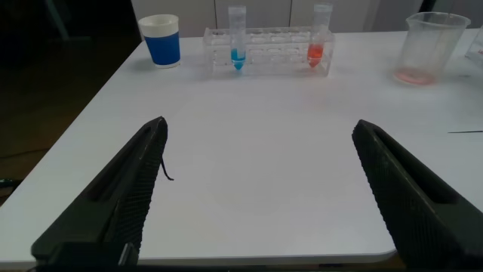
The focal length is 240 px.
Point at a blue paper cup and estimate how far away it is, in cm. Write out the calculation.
Position in the image: (158, 26)
Opposite edges: (158, 14), (160, 67)
Size in pixels = √((160 - 158)² + (67 - 14)²) = 53 px
Physical size ≈ 10.8 cm
Distance from the camera = focal length · physical size / size in pixels = 240 · 10.8 / 53 = 48.9 cm
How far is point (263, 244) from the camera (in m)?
0.23
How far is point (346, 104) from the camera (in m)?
0.40
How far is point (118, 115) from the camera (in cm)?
39.4
